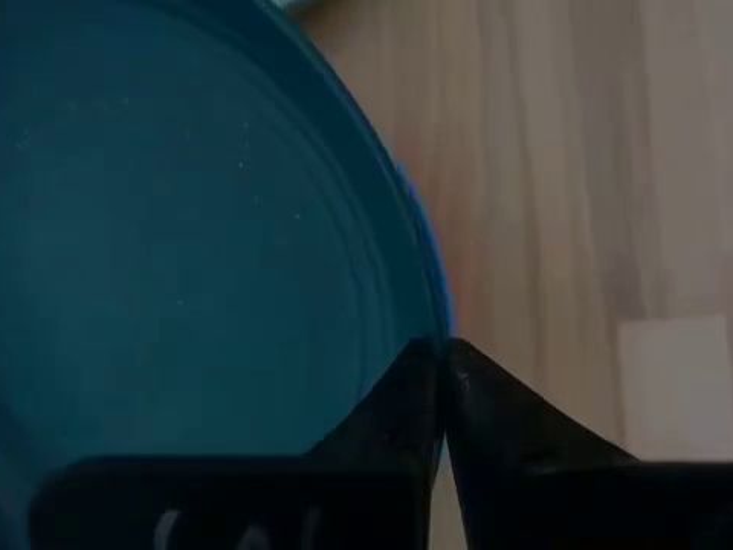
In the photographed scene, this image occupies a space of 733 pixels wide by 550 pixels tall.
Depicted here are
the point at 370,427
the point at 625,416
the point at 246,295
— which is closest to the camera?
the point at 370,427

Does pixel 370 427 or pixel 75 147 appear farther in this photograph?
pixel 75 147

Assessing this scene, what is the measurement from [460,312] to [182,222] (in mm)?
119

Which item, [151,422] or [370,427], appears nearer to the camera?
[370,427]

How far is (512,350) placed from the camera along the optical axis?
0.203 metres

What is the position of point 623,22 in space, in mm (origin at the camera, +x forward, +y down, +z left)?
(185, -98, -100)

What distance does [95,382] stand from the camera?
150 mm

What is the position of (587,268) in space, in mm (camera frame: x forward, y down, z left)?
(193, -3, -89)

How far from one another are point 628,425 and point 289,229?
158 mm

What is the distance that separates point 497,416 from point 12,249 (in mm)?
148

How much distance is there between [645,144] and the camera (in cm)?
18.5

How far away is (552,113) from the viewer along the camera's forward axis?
0.194m

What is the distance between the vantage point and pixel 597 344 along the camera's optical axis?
0.194 meters

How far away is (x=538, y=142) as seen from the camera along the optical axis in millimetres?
196

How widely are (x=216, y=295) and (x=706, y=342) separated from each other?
7.09 inches

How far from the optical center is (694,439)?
0.185 m

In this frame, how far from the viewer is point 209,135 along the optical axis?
131 mm

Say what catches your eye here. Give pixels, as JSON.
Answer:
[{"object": "blue plate", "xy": [351, 229]}]
